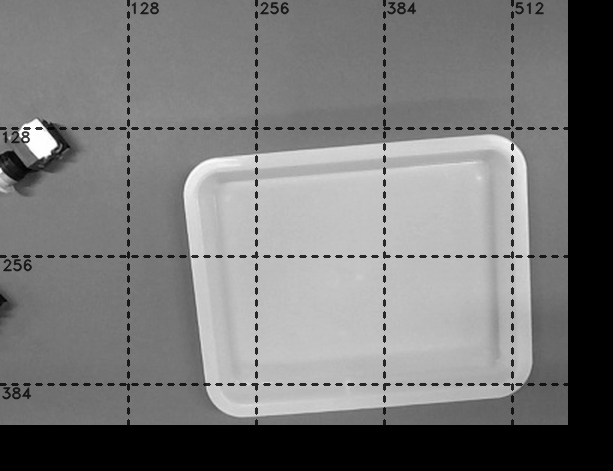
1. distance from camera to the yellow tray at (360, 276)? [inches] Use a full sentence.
In this image, the depth of the yellow tray at (360, 276) is roughly 21.9 inches.
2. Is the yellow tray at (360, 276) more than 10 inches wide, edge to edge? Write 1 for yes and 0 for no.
1
